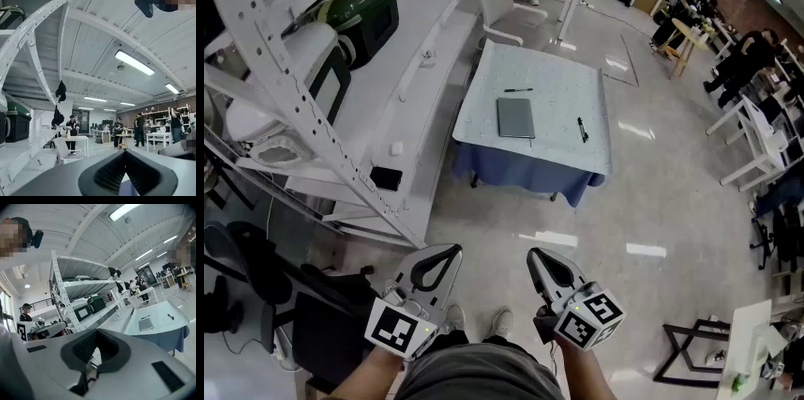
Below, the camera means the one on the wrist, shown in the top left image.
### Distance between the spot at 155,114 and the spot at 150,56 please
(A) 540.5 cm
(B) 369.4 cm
B

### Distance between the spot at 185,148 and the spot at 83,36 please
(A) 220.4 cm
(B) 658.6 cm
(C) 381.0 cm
A

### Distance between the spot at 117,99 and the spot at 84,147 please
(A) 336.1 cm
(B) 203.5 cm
A

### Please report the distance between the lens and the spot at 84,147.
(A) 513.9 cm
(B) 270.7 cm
B

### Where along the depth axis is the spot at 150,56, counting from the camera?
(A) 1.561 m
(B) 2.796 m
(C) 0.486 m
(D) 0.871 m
A

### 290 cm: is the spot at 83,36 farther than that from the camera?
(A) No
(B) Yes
A

